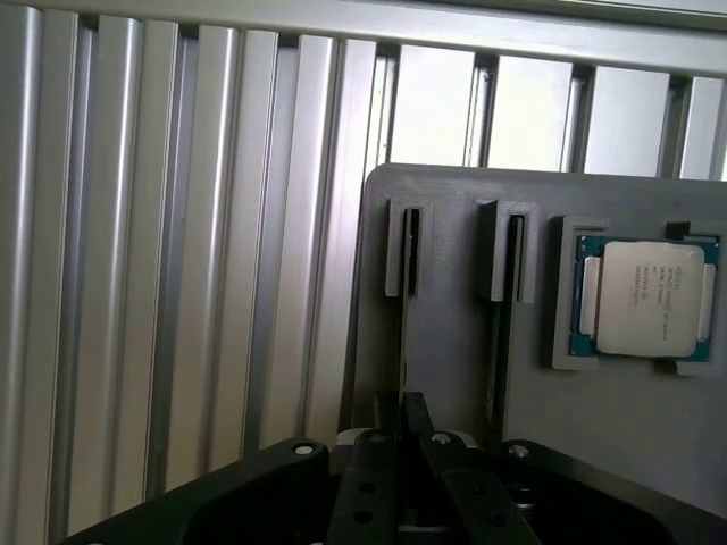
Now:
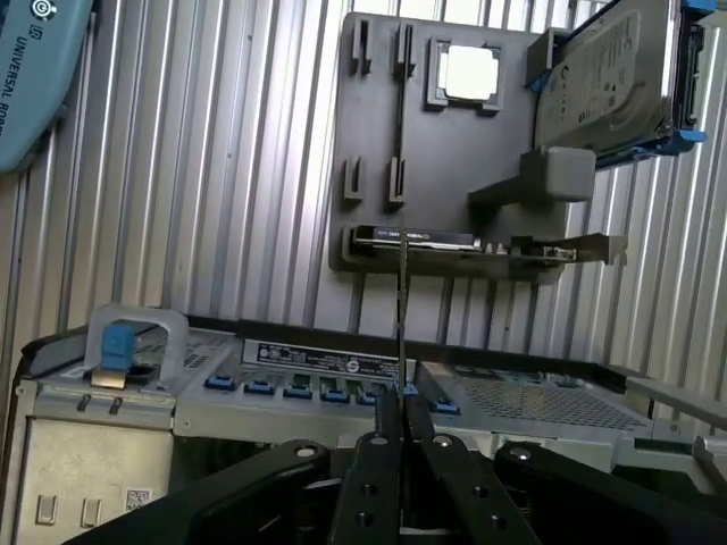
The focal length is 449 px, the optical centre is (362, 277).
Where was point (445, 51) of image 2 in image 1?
[595, 253]
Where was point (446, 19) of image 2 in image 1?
[587, 163]
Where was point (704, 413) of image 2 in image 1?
out of view
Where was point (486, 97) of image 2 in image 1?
[688, 350]
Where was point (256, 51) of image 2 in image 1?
[191, 256]
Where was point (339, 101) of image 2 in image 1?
[360, 354]
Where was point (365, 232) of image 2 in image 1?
out of view
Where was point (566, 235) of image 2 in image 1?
out of view
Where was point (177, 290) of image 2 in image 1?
out of view
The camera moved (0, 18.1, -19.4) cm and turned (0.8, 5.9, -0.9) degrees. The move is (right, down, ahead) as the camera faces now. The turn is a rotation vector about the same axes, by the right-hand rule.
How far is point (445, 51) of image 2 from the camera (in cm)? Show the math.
Same point in image 1: (595, 253)
Lens distortion: small
Corrected for the turn = (595, 253) rotated by (-0.8, -5.9, 0.9) degrees = (539, 263)
Shift in y = 263 - 51 = 212 px
Pixels from centre = 263 - 277 = -14 px
Depth = (focal length · move down - pixels from centre · move ahead) / shift = (449 · 18.1 - (-14) · (-19.4)) / 212 = (8126.9 - 271.6) / 212 = 7855.3 / 212 = 37.1 cm
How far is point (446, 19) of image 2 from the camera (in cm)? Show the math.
Same point in image 1: (587, 163)
Lens distortion: small
Corrected for the turn = (587, 163) rotated by (-0.8, -5.9, 0.9) degrees = (533, 178)
Shift in y = 178 - 19 = 159 px
Pixels from centre = 178 - 277 = -99 px
Depth = (focal length · move down - pixels from centre · move ahead) / shift = (449 · 18.1 - (-99) · (-19.4)) / 159 = (8126.9 - 1920.6) / 159 = 6206.3 / 159 = 39.0 cm
